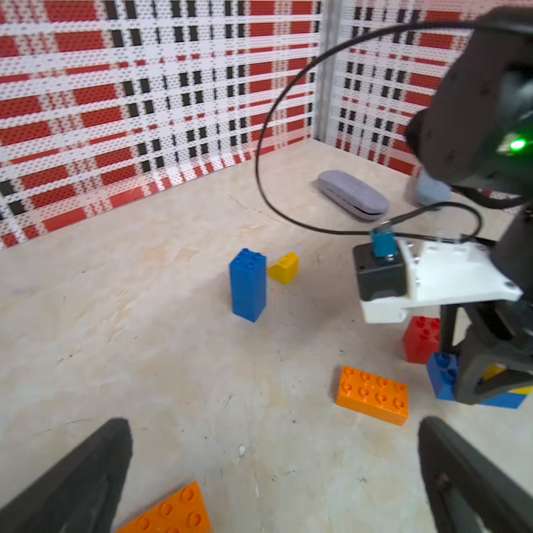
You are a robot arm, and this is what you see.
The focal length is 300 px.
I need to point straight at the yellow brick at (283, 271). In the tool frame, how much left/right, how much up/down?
1in to the right and 4in down
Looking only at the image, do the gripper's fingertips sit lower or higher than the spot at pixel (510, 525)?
higher
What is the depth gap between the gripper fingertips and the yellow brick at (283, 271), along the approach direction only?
~12in
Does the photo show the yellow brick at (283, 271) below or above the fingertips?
above
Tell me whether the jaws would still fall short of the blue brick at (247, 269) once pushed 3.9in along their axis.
yes
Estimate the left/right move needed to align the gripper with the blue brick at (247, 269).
1in to the left
